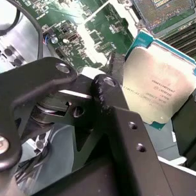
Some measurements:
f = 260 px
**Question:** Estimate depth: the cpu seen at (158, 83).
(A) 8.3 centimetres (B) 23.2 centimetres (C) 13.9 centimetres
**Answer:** (C) 13.9 centimetres

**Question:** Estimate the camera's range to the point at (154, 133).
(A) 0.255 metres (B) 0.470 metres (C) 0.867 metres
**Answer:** (A) 0.255 metres

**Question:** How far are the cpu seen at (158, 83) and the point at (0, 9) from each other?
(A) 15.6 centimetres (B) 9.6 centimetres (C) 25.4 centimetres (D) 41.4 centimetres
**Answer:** (C) 25.4 centimetres

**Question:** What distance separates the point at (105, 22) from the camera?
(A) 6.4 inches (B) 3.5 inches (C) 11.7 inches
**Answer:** (C) 11.7 inches

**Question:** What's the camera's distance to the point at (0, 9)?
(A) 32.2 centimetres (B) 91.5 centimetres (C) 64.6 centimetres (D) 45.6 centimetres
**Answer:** (A) 32.2 centimetres

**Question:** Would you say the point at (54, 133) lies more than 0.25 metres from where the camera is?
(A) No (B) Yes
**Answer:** (B) Yes

